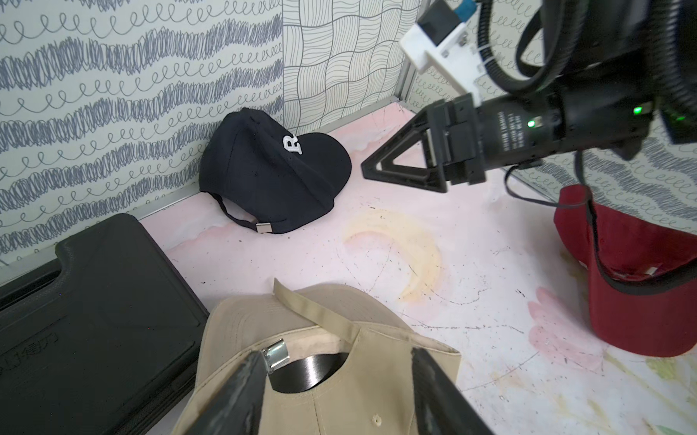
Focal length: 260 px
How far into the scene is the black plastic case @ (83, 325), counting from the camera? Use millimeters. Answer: approximately 212 mm
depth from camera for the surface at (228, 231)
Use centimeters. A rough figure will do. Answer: approximately 37 cm
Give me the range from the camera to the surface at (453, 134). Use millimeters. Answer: approximately 205 mm
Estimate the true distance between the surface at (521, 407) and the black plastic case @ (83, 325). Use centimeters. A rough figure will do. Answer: approximately 44 cm
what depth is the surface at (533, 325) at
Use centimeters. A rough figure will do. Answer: approximately 36 cm
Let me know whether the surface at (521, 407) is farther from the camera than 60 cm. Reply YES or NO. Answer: NO
